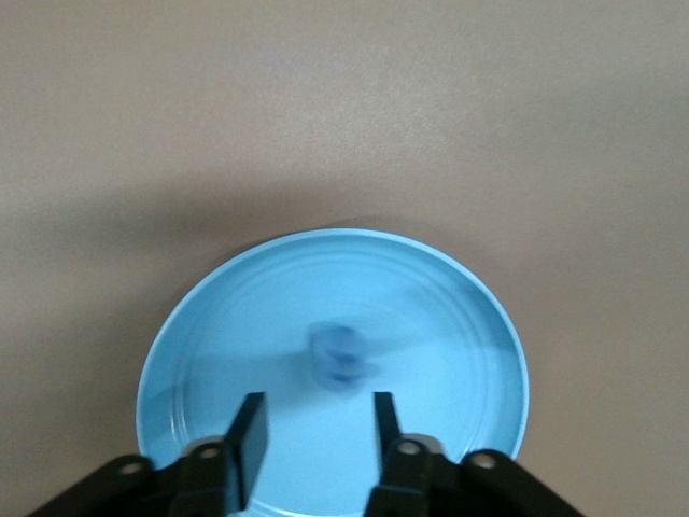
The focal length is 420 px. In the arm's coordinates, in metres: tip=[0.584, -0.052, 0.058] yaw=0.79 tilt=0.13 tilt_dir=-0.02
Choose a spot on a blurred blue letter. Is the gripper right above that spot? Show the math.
Blurred blue letter: at (339, 354)
Where the gripper would land: (315, 352)
Error right in the image ≈ 0.013 m
Error up in the image ≈ -0.001 m
Image right, in the arm's axes = (cos(yaw), sin(yaw)) = (cos(0.79), sin(0.79)) = (0.704, 0.710)
Image up, in the arm's axes = (-sin(yaw), cos(yaw)) = (-0.710, 0.704)
Move = error right · image right + error up · image up = 0.013 · (0.704, 0.710) + (-0.001) · (-0.710, 0.704) = (0.010, 0.009) m
Target = tip + move = (0.584, -0.052) + (0.010, 0.009) = (0.594, -0.043) m
Length of the move = √(0.010² + 0.009²) = 0.013 m
Lined up (within 0.02 m)? 0.013 < 0.02, so yes
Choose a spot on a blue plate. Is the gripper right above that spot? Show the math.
Blue plate: at (452, 313)
Where the gripper would land: (315, 352)
Error right in the image ≈ 0.072 m
Error up in the image ≈ 0.019 m
Image right, in the arm's axes = (cos(yaw), sin(yaw)) = (cos(0.79), sin(0.79)) = (0.704, 0.710)
Image up, in the arm's axes = (-sin(yaw), cos(yaw)) = (-0.710, 0.704)
Move = error right · image right + error up · image up = 0.072 · (0.704, 0.710) + 0.019 · (-0.710, 0.704) = (0.037, 0.064) m
Target = tip + move = (0.584, -0.052) + (0.037, 0.064) = (0.621, 0.012) m
Length of the move = √(0.037² + 0.064²) = 0.074 m
Lined up (within 0.02 m)? 0.074 ≥ 0.02, so no
